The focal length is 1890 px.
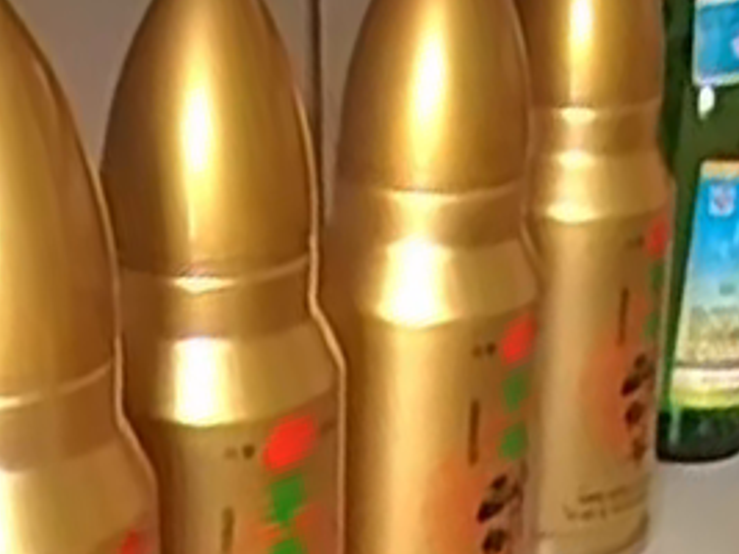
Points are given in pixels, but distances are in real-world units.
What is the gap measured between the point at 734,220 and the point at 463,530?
0.219 meters

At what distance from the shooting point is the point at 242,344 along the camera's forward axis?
464mm

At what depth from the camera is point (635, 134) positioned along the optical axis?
0.626m

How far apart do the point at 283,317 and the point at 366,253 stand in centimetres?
7.2

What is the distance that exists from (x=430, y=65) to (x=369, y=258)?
0.189 ft

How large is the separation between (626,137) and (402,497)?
0.155 metres

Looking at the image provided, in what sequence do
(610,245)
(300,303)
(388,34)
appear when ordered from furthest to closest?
(610,245), (388,34), (300,303)

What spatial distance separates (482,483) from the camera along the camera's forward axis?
1.815 feet

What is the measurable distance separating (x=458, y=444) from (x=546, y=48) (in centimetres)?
14.4

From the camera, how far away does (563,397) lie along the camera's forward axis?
2.089 feet

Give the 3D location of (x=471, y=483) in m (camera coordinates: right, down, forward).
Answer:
(0.030, 0.060, 0.552)

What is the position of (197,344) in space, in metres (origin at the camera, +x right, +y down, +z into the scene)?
(-0.042, 0.016, 0.460)

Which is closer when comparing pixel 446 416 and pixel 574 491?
pixel 446 416

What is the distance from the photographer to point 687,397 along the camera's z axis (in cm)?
74.3

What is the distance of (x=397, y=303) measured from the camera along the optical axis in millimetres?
544

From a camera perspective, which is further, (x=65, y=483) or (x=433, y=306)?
(x=433, y=306)

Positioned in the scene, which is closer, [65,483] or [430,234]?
[65,483]

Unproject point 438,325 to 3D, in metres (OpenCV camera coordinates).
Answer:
(0.019, 0.013, 0.529)

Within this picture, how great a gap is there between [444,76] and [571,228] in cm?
10.6

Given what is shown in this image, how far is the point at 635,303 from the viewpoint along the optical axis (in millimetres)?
634

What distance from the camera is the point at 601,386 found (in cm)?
64.2

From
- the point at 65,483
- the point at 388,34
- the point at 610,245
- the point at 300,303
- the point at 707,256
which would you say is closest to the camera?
the point at 65,483

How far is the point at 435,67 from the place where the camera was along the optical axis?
53.4 centimetres
